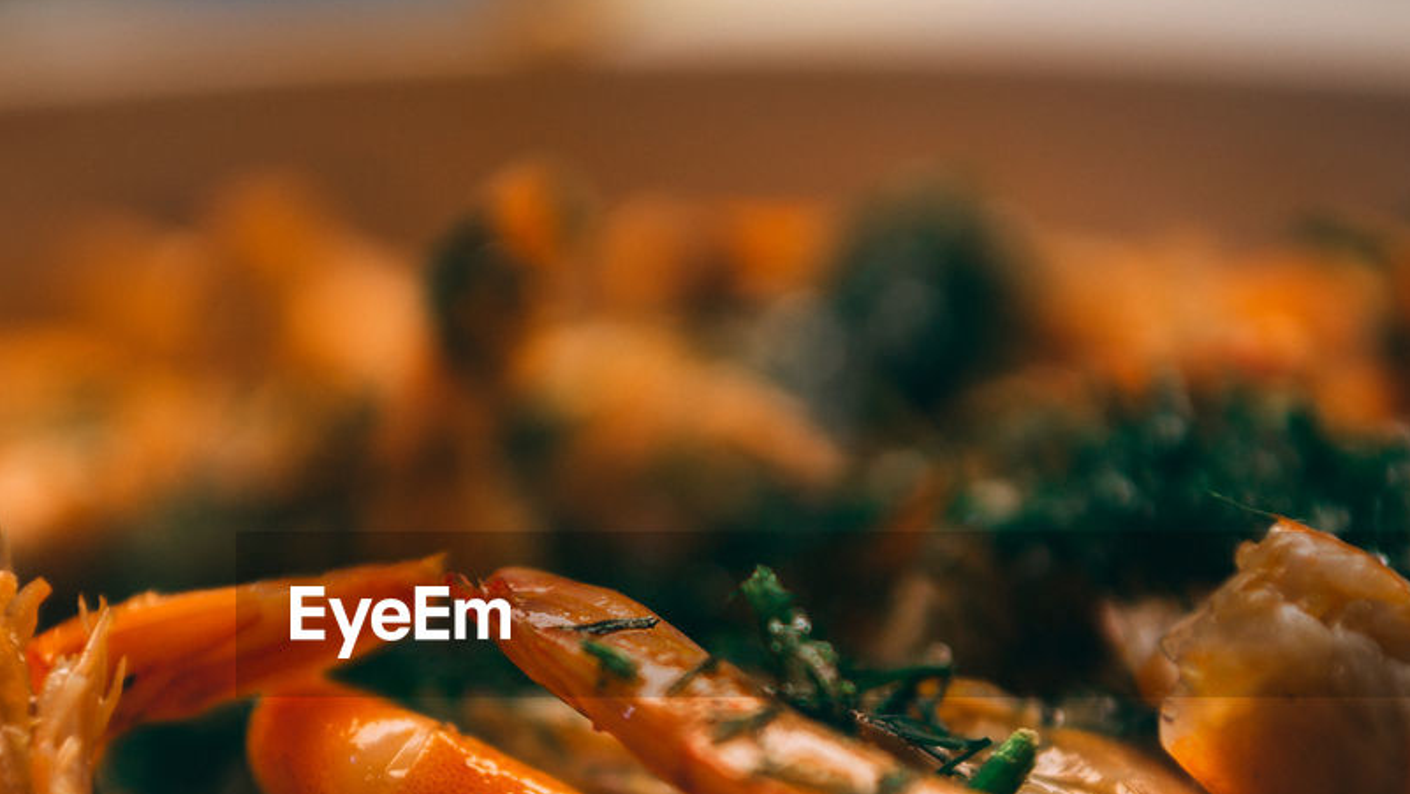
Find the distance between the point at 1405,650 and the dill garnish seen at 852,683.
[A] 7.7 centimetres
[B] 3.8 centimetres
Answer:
B
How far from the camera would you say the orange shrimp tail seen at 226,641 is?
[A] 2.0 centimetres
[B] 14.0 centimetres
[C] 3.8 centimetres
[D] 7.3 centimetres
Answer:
B
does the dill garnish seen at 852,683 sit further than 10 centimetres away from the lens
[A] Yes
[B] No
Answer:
A
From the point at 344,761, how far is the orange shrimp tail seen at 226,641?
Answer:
1.3 centimetres
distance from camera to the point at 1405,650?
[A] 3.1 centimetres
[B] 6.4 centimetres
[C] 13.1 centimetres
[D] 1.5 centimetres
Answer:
C
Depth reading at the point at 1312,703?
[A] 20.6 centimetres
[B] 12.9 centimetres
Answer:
B
